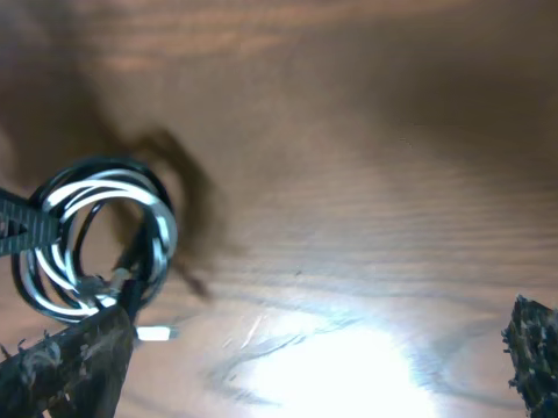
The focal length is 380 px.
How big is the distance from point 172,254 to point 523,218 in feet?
0.729

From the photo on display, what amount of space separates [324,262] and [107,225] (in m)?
0.166

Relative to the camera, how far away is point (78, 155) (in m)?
0.299

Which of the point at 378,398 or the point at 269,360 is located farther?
the point at 269,360

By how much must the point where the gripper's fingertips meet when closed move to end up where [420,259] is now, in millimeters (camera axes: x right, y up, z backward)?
(75, 5, -119)

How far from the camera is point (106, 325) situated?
0.088m

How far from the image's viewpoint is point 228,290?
25.5 centimetres

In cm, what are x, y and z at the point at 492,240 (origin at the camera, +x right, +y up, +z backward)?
(11.9, -1.8, -20.1)

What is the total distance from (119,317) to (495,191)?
0.641 ft

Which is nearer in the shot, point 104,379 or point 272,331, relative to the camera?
point 104,379

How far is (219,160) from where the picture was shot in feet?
0.848

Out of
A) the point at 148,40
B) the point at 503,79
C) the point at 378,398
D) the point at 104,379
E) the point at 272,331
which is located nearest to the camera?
the point at 104,379

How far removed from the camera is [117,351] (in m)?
0.092

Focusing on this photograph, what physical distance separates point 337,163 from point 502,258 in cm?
10.9

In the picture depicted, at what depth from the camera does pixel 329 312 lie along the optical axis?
0.232 m

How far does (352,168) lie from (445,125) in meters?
0.059

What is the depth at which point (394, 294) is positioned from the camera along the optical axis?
21.9 centimetres

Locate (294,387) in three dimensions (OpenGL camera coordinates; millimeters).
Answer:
(10, -113, -239)

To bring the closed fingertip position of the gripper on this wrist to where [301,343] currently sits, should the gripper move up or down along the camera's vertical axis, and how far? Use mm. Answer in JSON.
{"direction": "down", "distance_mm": 50}

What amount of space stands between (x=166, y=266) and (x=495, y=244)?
0.663ft

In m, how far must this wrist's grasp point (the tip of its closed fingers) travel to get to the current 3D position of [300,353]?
0.155

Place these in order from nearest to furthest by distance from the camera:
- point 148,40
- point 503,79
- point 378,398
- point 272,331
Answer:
point 503,79
point 378,398
point 272,331
point 148,40

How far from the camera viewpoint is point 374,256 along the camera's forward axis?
0.223 m

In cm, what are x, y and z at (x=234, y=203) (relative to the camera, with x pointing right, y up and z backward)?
(-2.9, 0.4, -25.5)

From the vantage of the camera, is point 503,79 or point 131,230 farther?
point 131,230

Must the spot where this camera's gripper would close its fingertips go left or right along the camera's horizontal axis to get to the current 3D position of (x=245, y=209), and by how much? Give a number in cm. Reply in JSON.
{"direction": "left", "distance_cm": 2.9}

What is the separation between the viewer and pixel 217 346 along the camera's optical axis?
0.258 m
